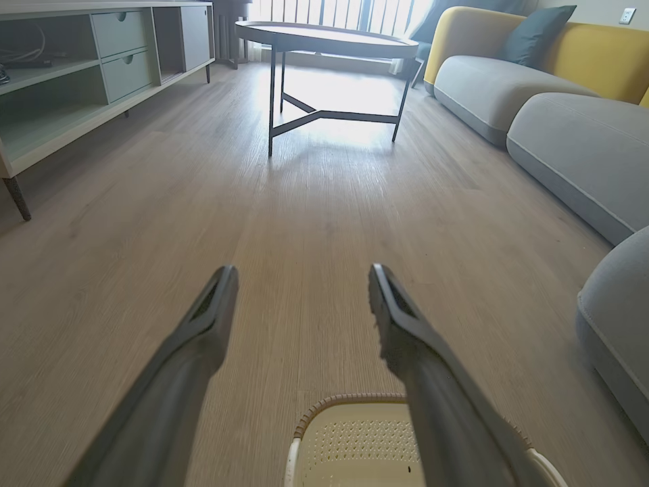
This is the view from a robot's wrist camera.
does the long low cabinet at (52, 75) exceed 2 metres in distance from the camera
No
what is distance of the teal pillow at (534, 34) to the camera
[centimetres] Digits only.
206.1
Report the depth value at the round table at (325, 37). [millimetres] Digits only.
1174
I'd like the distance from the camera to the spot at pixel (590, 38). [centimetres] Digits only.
174.6
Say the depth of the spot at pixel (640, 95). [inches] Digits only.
59.2
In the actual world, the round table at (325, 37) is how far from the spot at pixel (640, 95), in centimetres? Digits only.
151.5
